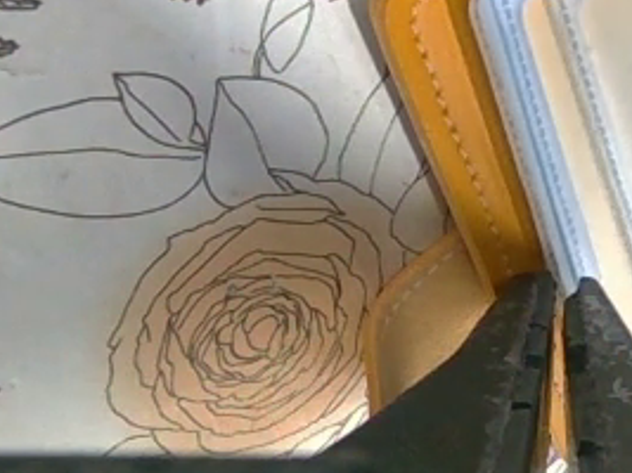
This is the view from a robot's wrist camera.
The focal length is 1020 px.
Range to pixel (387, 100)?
12.6 cm
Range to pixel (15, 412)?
12.4 cm
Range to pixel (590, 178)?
13.5 cm
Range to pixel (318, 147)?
12.5 cm
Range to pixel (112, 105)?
11.1 cm
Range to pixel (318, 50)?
11.9 cm
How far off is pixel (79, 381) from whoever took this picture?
12.5 cm
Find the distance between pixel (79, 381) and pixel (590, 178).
6.8 cm
